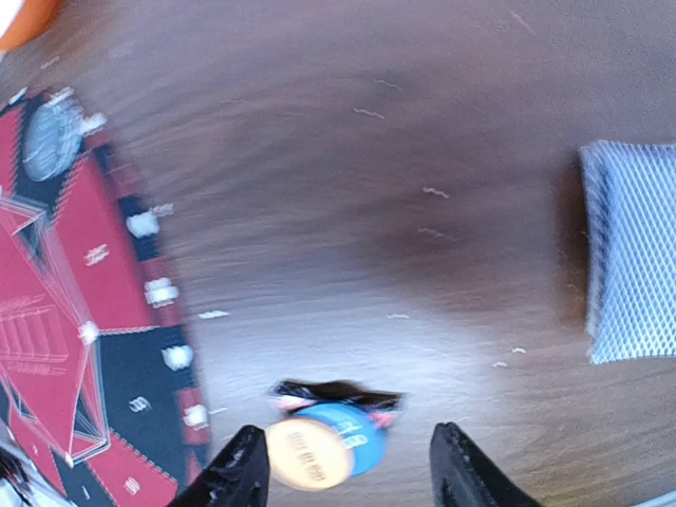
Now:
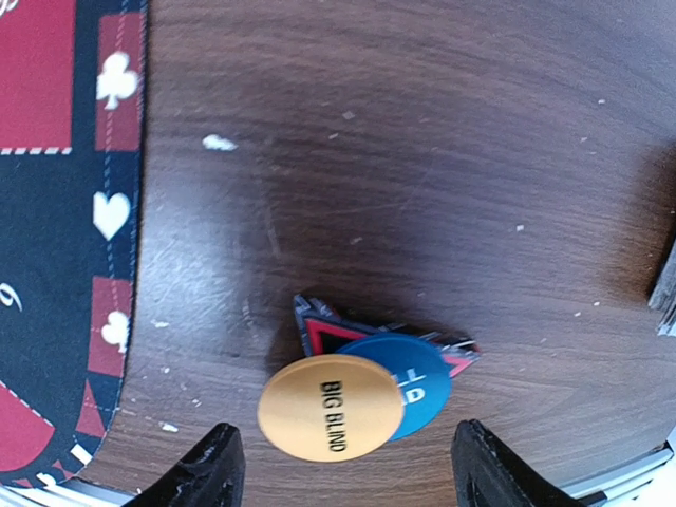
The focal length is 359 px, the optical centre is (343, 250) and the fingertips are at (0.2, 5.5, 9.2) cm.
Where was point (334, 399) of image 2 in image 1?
[301, 442]
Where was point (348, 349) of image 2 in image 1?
[302, 411]
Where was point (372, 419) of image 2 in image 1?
[332, 457]
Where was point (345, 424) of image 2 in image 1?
[316, 459]
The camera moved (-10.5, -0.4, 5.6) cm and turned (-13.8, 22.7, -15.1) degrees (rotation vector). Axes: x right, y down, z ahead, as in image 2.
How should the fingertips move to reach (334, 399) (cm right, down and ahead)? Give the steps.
Same point in image 1: (301, 442)
Lens distortion: significant, but it mostly cancels in the depth
Corrected for the turn = (301, 442) rotated by (13.8, -22.7, 15.1) degrees = (111, 325)
Shift in x = 111 - 334 = -223 px
Pixels from centre = 111 - 343 = -232 px
Depth = (focal length * move right - pixels from centre * move ahead) / shift = (359 * (-10.5) - (-232) * 5.6) / (-223) = (-3769.5 - (-1299.2)) / (-223) = -2470.3 / (-223) = 11.1 cm
Right of the camera ≈ -0.3 cm
Down from the camera ≈ 4.9 cm
Offset = (right, down, depth) - fingertips = (-0.3, 4.9, 11.1) - (0.2, 5.5, 9.2) = (-0.5, -0.6, 1.9) cm
Would closing now pinch that exact spot? no
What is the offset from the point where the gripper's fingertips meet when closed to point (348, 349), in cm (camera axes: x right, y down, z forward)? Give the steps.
Same point in image 1: (302, 411)
Lens distortion: small
Corrected for the turn = (302, 411) rotated by (13.8, -22.7, 15.1) degrees = (118, 295)
Shift in x = 118 - 348 = -230 px
Pixels from centre = 118 - 343 = -225 px
Depth = (focal length * move right - pixels from centre * move ahead) / shift = (359 * (-10.5) - (-225) * 5.6) / (-230) = (-3769.5 - (-1260)) / (-230) = -2509.5 / (-230) = 10.9 cm
Right of the camera = (x - centre x) * depth / focal length = (348 - 343) * 10.9 / 359 = 0.2 cm
Down from the camera = (y - centre y) * depth / focal length = (349 - 250) * 10.9 / 359 = 3.0 cm
Offset = (right, down, depth) - fingertips = (0.2, 3.0, 10.9) - (0.2, 5.5, 9.2) = (0.0, -2.5, 1.7) cm
Would closing now pinch that exact spot? no
